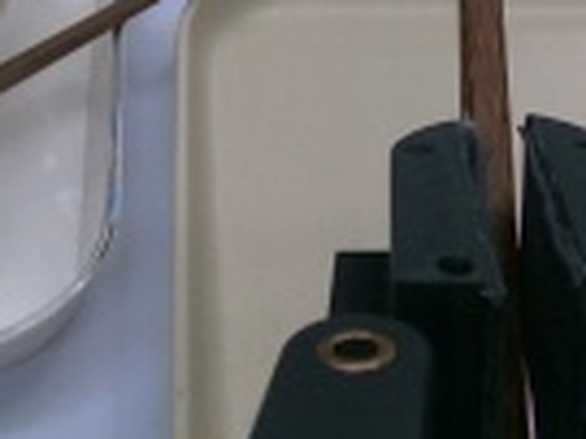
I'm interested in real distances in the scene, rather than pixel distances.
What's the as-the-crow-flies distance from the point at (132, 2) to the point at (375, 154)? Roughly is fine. 7 centimeters.
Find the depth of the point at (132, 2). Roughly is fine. 23 centimeters.
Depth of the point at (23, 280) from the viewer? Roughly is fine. 20 centimeters.
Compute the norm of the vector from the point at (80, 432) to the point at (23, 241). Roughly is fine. 5 centimeters.
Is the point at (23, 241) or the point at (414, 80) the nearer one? The point at (23, 241).
